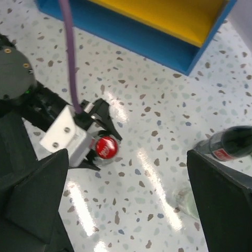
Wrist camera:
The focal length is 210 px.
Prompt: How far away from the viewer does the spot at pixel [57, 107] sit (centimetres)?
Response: Approximately 29.3 cm

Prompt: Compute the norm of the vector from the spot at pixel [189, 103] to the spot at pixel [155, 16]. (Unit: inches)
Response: Approximately 9.7 in

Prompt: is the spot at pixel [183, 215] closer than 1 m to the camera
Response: Yep

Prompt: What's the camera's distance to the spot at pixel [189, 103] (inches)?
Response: Approximately 23.2 in

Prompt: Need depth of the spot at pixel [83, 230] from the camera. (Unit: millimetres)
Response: Approximately 497 mm

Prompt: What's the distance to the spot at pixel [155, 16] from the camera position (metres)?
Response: Approximately 0.493 m

